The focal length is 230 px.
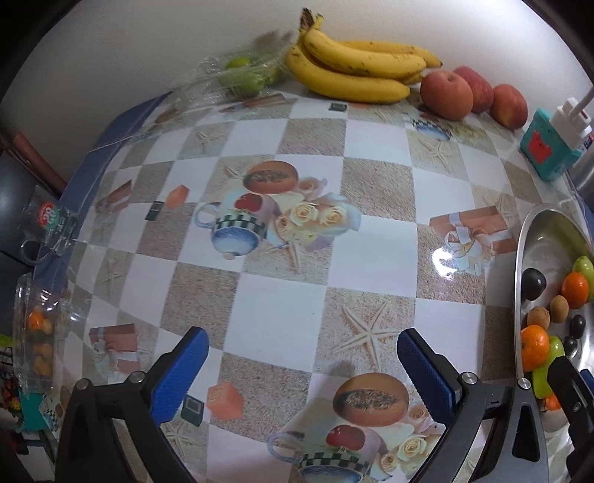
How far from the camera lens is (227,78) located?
0.739ft

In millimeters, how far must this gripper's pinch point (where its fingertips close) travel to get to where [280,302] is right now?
32

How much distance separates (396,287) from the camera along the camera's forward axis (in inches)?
5.99

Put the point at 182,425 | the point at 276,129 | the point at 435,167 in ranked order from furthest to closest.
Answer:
the point at 276,129 → the point at 435,167 → the point at 182,425

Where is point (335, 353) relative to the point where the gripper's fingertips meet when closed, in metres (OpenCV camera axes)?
(0.023, 0.027, 0.012)

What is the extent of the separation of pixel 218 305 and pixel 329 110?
23.7cm

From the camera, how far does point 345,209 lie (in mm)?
178

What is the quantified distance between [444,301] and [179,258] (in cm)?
22.1

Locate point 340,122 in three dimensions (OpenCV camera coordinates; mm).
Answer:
(43, -151, 212)

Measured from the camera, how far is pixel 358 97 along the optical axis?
0.715ft

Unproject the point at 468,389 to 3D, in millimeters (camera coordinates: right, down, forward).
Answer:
(59, 45, 55)

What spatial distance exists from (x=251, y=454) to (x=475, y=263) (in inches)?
9.02

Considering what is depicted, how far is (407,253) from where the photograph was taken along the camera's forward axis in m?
0.159

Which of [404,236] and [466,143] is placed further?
[466,143]

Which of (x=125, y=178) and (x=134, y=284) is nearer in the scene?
(x=134, y=284)

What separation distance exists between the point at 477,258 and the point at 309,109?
23.9cm

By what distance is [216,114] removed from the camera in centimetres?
25.4

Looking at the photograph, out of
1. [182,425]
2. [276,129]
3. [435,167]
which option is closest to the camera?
[182,425]

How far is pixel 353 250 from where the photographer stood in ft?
0.542

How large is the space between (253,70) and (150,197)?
8.33 inches

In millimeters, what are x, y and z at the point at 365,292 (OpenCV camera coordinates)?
(45, 21, 154)

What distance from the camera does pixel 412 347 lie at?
8.9 cm

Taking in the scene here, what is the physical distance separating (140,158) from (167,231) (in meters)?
0.168

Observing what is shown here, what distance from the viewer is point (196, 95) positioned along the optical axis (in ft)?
0.887

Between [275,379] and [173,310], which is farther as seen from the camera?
[173,310]

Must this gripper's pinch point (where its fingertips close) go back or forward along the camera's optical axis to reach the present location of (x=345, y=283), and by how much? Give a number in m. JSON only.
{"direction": "forward", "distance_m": 0.028}

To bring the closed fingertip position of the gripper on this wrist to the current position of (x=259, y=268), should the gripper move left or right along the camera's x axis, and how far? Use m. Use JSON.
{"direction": "left", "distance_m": 0.031}
